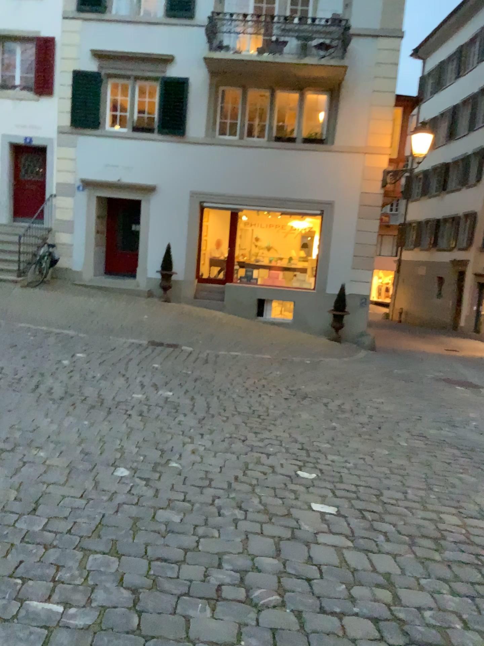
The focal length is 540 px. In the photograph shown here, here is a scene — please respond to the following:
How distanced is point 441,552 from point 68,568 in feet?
6.16

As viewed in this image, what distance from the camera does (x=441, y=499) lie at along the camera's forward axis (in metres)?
3.61

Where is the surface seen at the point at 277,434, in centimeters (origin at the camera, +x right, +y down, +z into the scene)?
(30, 99, 451)

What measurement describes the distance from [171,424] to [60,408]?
2.85 feet

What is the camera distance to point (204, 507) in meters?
2.91

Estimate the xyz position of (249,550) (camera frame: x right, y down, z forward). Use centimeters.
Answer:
(4, 110, 253)

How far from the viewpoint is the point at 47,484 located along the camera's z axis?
9.43 feet

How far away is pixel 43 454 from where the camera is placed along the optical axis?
3260mm

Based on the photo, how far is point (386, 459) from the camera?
4262 millimetres

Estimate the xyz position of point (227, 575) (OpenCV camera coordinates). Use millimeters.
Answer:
(-61, 1109, 2301)

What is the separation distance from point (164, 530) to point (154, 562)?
0.29m

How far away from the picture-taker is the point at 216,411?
4.90 metres

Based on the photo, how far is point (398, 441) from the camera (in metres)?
4.80

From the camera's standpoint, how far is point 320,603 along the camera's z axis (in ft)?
7.27

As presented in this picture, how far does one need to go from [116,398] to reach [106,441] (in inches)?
43.3

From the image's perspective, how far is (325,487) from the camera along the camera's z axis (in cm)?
348
